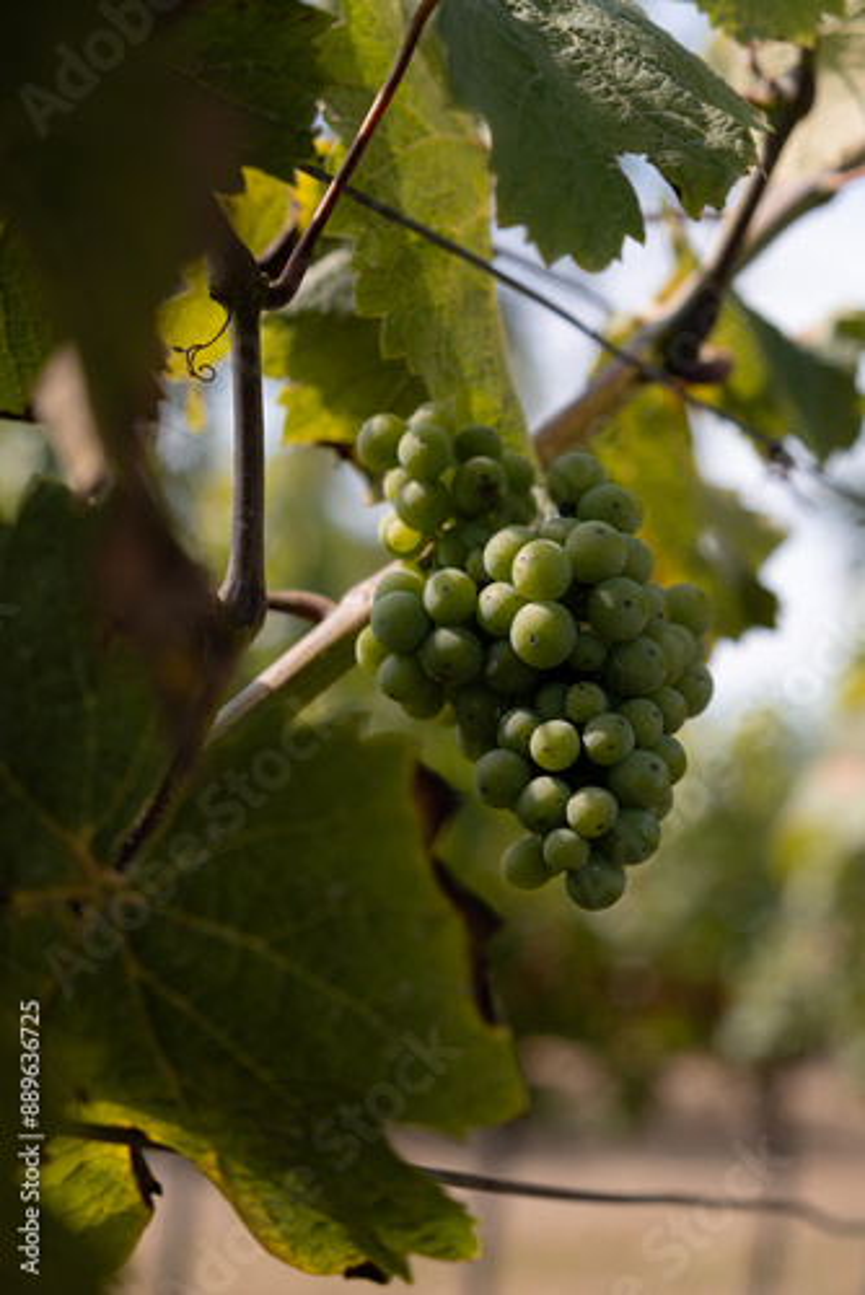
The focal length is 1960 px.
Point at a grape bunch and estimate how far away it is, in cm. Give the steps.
Pixel: (534, 643)
Edges: (426, 405), (638, 861)
Span in the image = √((638 − 426)² + (861 − 405)²) = 503 px
Actual span ≈ 12.0 cm
Distance = focal length × actual span ÷ span in the image = 1960 × 12.0 ÷ 503 = 46.8 cm
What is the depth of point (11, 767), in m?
0.409
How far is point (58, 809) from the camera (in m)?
0.413
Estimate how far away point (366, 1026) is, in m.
0.430
